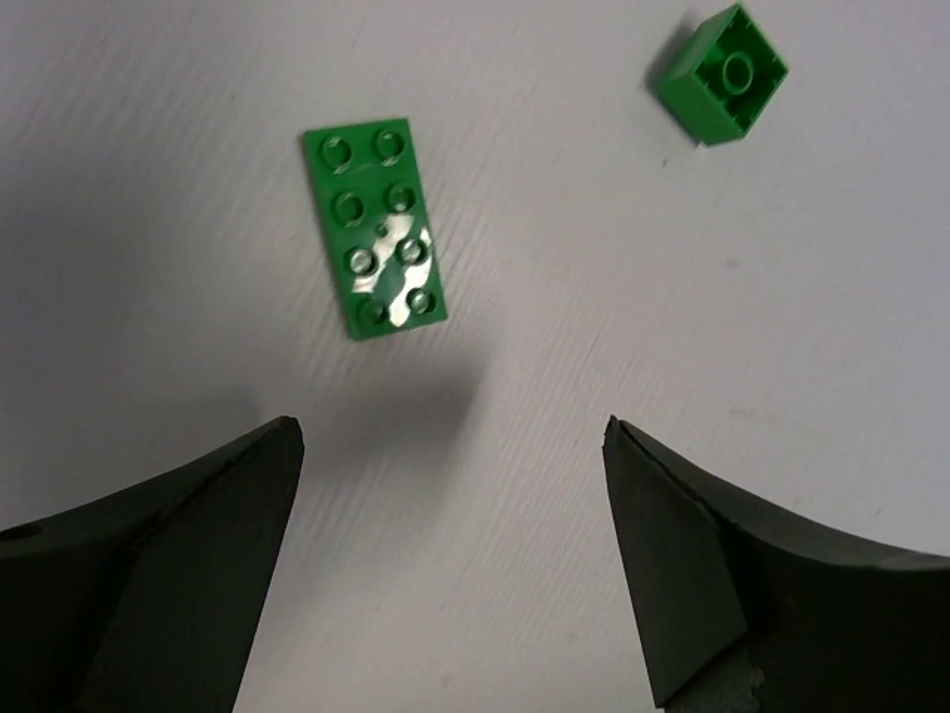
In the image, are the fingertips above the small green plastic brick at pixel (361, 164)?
no

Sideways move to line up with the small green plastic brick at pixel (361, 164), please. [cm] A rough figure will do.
3 cm left

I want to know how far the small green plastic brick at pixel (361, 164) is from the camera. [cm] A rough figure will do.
approximately 17 cm

